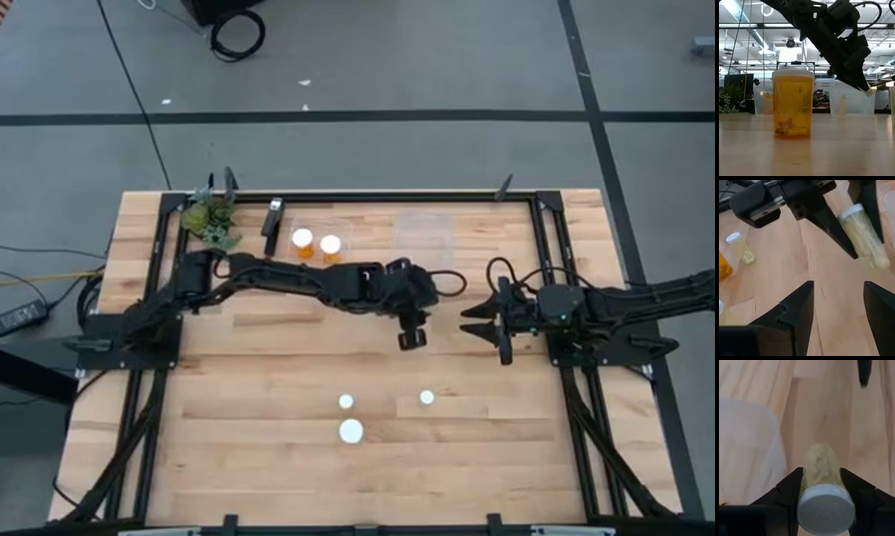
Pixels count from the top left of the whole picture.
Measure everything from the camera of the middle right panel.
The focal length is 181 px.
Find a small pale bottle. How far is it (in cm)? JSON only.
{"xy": [864, 233], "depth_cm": 16.4}
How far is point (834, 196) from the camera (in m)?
0.480
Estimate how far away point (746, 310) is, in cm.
26.2
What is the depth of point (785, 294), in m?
0.264
